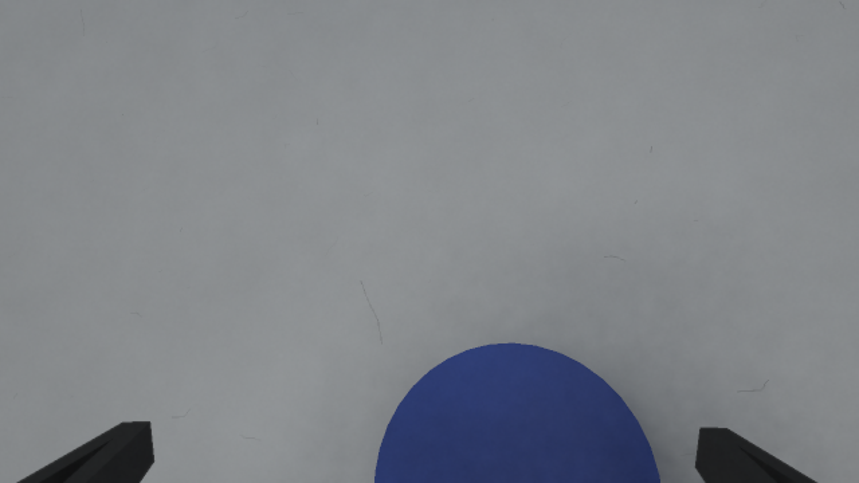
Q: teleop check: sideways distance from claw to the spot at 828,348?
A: right: 123 millimetres
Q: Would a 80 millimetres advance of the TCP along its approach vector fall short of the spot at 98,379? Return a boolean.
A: true
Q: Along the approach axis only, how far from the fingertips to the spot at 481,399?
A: 100 millimetres
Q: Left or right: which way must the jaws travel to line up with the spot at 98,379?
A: left
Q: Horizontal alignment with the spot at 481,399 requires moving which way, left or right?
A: right
